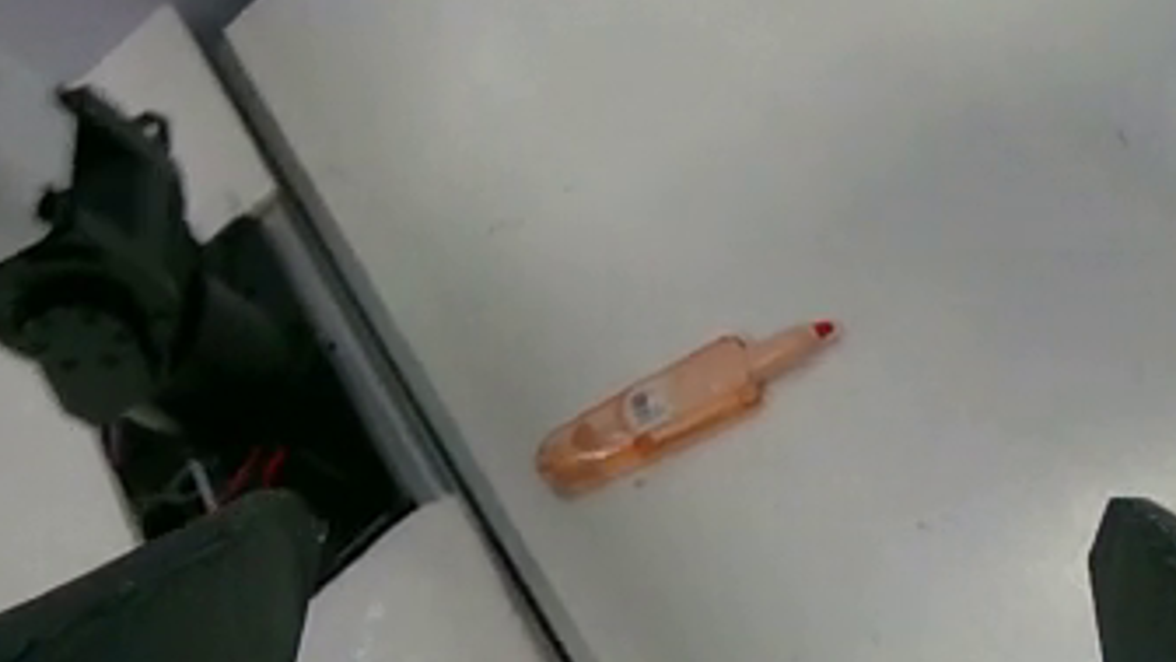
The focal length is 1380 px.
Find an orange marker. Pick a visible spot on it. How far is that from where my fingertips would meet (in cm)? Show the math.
Where the fingertips would meet: at (694, 527), depth ≈ 14.9 cm
Orange marker: at (712, 387), depth ≈ 45.5 cm
Ahead = object depth - fingertip depth = 45.5 - 14.9 = 30.6 cm
Right of the fingertips ≈ -0.6 cm
Down from the fingertips ≈ -0.7 cm
Total distance = √(ahead² + right² + down²) = √(30.6² + (-0.6)² + (-0.7)²) = 30.6 cm
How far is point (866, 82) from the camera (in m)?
0.50
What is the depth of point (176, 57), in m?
0.71
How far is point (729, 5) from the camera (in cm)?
55.0
